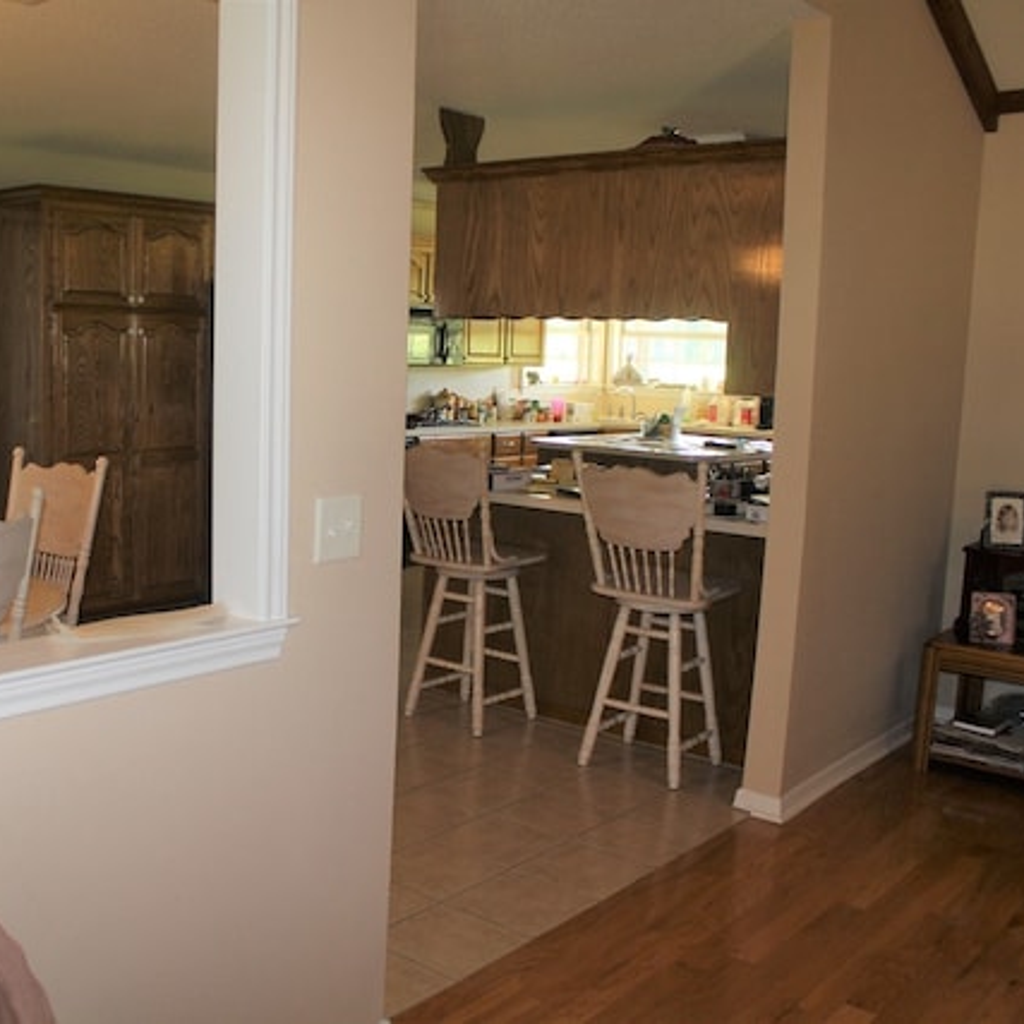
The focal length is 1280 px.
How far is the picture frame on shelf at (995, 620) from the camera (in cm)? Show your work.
Edge pixels: (992, 591), (992, 647)
Real size ≈ 19.4 cm
Size in the image = 647 − 591 = 56 px
Depth = focal length × real size ÷ size in the image = 1280 × 19.4 ÷ 56 = 443.4 cm
